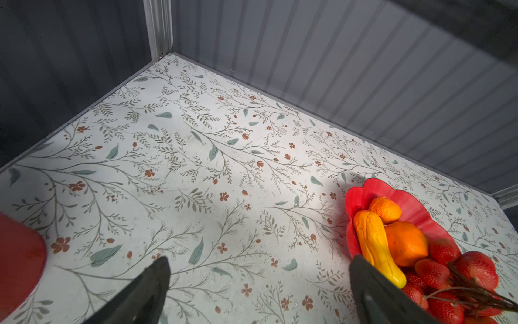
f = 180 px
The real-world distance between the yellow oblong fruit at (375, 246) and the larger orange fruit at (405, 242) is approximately 1.9 inches.
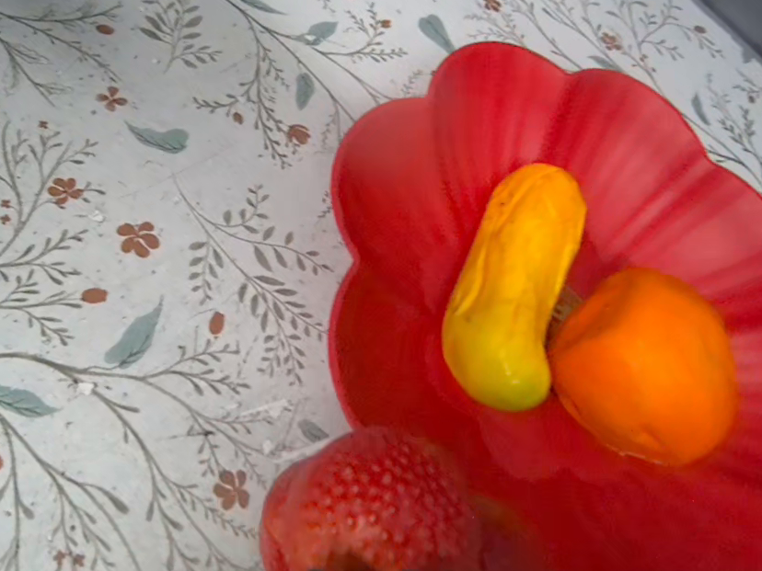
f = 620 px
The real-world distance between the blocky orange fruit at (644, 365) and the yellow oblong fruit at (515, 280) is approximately 2.3 inches.
